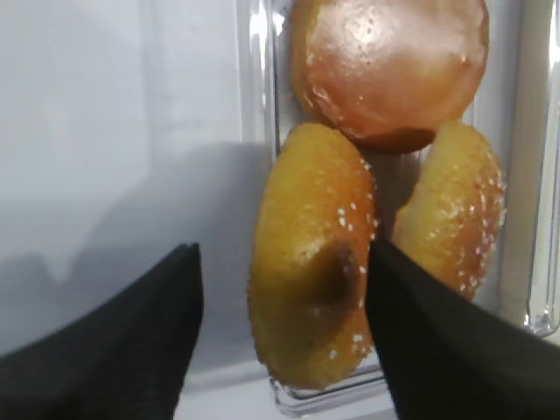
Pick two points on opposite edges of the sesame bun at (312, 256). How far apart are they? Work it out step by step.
Physical span ≈ 9.0 cm
Edges: (308, 388), (317, 123)
Span in pixels = √((317 - 308)² + (388 - 123)²) = 265 px
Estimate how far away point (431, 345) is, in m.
0.077
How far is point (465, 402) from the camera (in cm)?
6.3
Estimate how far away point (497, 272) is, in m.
0.240
